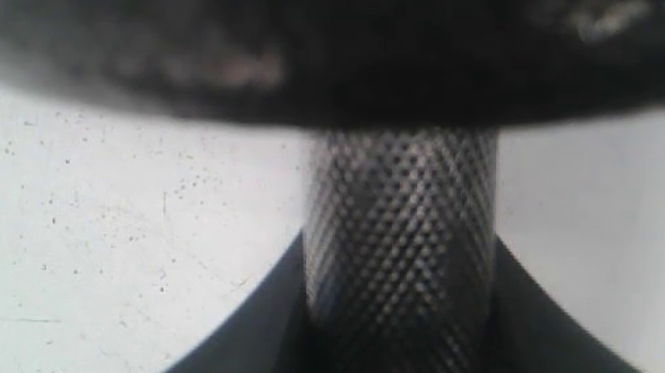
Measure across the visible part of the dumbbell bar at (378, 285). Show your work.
True span ≈ 2.5 cm
Opposite edges: (305, 285), (491, 285)
Span in the image = 491 - 305 = 186 px
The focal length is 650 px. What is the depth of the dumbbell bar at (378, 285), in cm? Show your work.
Depth = focal length · true span / span in the image = 650 · 2.5 / 186 = 8.7 cm
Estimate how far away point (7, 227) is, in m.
0.16
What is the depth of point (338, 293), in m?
0.08
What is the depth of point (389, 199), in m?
0.08
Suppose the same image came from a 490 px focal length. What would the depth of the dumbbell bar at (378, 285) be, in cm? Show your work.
Depth = focal length · true span / span in the image = 490 · 2.5 / 186 = 6.6 cm
